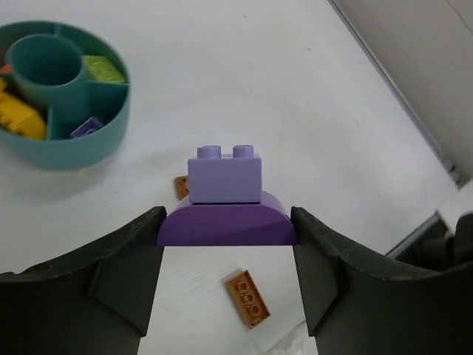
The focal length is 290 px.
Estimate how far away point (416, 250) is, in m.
0.493
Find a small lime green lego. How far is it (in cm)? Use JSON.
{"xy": [102, 70], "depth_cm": 32.9}
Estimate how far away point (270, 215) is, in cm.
12.6
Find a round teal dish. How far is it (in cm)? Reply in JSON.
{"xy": [43, 52], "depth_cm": 29.0}
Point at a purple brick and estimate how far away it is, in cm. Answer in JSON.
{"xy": [220, 177], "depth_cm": 12.5}
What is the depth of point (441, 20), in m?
0.603
